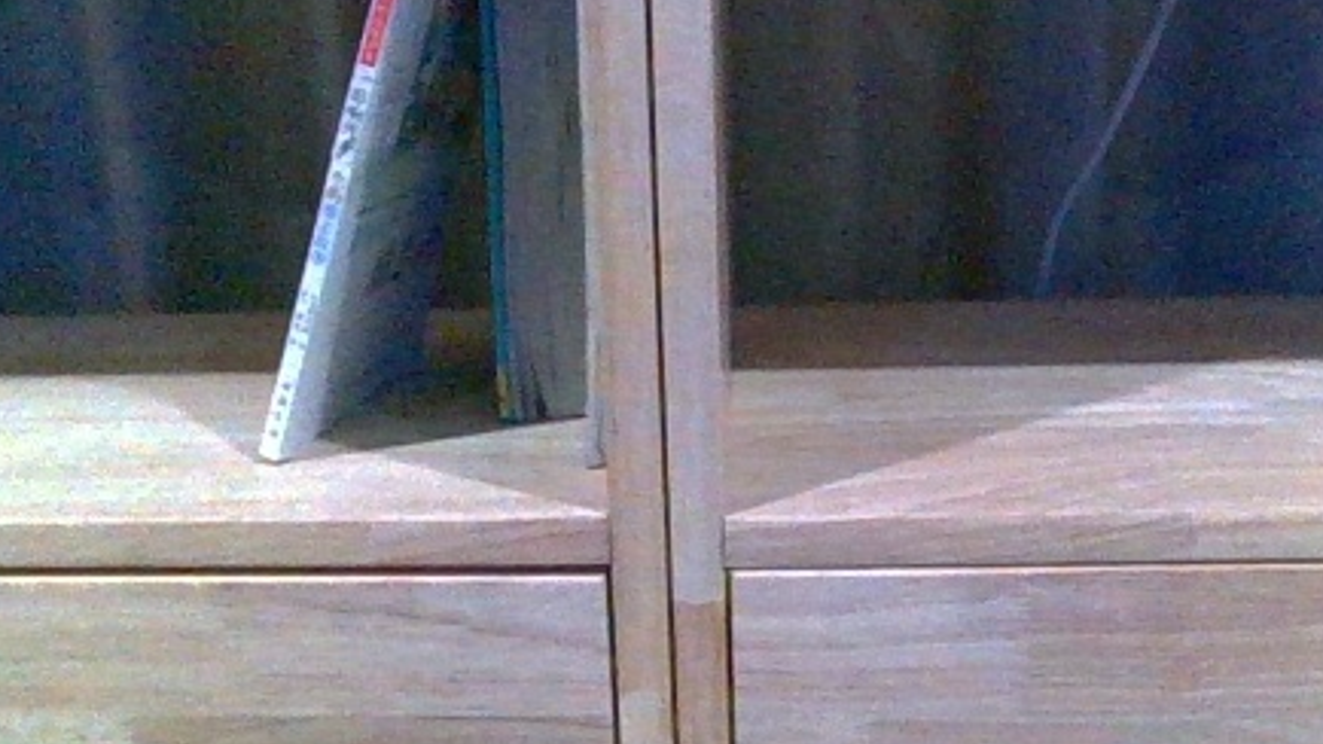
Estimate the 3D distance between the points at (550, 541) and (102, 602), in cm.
15.8
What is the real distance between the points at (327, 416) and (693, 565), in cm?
17.1
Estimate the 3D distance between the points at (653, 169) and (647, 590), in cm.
14.0
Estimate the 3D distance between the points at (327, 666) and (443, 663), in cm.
4.1
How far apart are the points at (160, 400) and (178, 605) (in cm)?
9.8
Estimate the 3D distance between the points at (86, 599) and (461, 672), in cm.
13.1
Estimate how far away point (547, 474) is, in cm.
42.5
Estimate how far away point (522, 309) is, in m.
0.471
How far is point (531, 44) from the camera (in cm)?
45.7
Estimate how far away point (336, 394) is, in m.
0.461
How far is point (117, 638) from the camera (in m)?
0.401
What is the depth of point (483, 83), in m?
0.457
